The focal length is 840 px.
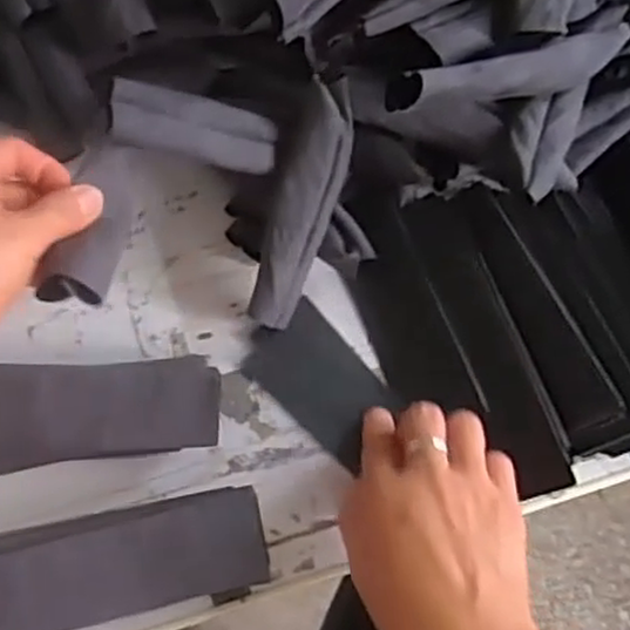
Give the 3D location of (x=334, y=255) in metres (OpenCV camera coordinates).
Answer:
(0.009, -0.036, 0.506)

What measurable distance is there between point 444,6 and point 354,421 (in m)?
0.241

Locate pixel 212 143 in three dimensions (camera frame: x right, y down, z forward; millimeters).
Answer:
(-57, -95, 457)

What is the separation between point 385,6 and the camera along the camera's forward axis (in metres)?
0.479

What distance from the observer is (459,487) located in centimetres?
42.0

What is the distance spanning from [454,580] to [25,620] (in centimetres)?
20.8

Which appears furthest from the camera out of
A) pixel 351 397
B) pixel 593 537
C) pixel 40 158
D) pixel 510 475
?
pixel 593 537

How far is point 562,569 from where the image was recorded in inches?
49.40

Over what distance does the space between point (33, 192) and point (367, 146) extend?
0.200m

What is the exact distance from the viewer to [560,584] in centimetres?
125.0

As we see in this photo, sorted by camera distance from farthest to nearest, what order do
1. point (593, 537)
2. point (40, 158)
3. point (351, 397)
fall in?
point (593, 537)
point (351, 397)
point (40, 158)

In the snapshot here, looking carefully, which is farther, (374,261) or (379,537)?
(374,261)

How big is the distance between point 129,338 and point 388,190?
0.180 m

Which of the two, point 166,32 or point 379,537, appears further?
point 166,32

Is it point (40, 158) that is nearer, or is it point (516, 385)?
point (40, 158)

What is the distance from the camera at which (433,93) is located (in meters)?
0.461

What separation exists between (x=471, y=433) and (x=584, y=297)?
4.91 inches

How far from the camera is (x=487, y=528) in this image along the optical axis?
1.359ft

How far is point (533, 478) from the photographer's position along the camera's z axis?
478mm

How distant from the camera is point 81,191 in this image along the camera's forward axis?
0.403 m

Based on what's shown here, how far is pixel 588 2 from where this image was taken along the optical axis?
563mm

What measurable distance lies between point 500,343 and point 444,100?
0.457 feet

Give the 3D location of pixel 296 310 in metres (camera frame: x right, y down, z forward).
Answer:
(-0.013, -0.003, 0.514)
